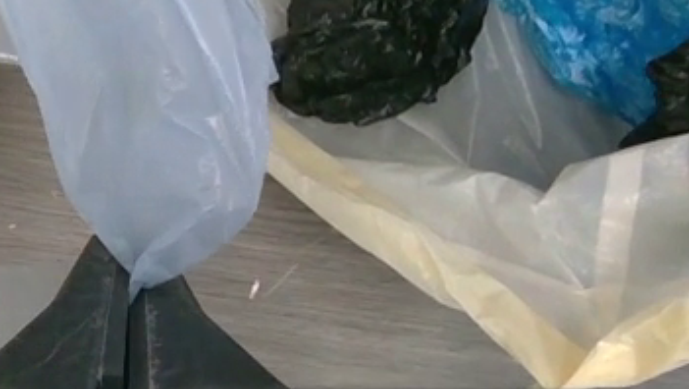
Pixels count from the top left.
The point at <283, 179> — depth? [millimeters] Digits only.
325

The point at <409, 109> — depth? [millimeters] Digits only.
379

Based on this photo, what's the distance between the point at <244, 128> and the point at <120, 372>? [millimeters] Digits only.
46

